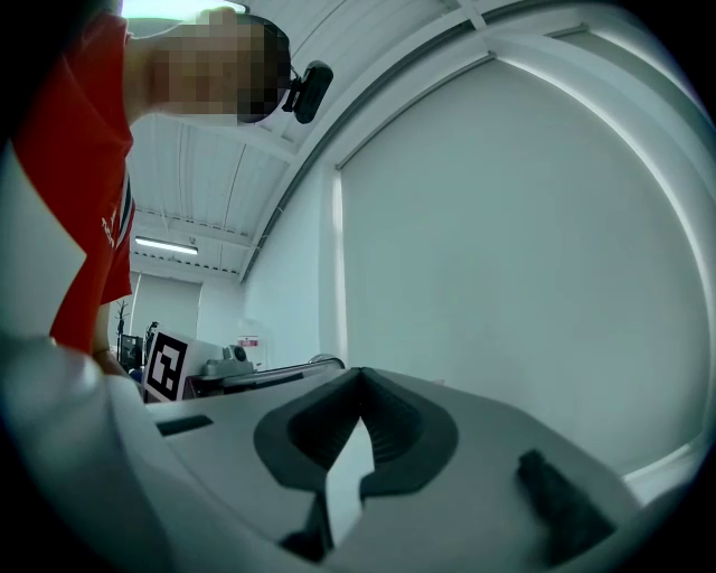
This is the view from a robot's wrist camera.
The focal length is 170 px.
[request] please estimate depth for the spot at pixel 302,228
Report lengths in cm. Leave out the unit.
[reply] 123.3
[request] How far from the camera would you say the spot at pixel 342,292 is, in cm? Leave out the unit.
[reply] 97.5
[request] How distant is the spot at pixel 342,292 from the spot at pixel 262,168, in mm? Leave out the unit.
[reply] 1742
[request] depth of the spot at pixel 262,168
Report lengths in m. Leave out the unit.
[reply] 1.498
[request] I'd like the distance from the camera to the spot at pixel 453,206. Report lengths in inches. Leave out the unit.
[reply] 22.8
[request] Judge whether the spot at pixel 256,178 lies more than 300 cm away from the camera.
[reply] nope
